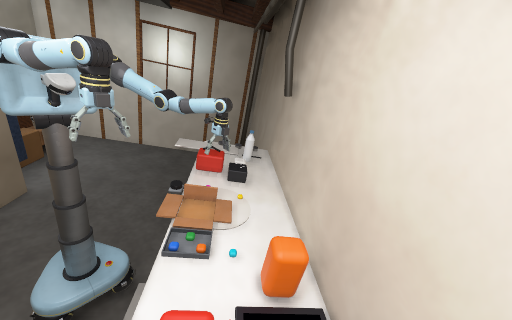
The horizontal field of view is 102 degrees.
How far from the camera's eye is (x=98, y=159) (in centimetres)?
309.6

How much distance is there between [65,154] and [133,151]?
8.995 ft

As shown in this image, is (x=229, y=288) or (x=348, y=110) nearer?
(x=229, y=288)

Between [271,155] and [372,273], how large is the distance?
1.427 m

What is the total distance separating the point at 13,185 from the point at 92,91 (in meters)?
2.568

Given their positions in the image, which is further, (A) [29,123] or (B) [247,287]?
(A) [29,123]

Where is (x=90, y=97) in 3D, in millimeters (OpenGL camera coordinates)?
(-426, 161, -535)

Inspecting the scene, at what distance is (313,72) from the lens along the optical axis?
4.010 ft

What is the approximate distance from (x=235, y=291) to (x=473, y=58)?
0.911m

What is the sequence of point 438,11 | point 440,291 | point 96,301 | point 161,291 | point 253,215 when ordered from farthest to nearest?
point 96,301, point 253,215, point 161,291, point 438,11, point 440,291

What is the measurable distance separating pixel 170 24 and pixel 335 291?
3783 mm

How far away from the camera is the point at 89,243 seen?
1297 millimetres

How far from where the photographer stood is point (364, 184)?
66.3 centimetres

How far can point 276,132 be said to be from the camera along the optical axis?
1888mm

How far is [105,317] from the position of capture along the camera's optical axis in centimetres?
138.7

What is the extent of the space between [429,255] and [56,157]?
1.480 metres

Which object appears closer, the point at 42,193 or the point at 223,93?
the point at 42,193

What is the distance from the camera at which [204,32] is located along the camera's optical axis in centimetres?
319.7

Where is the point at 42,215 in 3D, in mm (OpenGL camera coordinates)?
(-2064, -537, -2012)

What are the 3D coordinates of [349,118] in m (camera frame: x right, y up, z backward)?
(0.358, 0.159, -0.796)

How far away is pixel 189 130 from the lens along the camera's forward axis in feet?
12.519

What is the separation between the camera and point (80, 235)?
4.046ft

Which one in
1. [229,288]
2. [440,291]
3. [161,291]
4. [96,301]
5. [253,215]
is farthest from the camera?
[96,301]
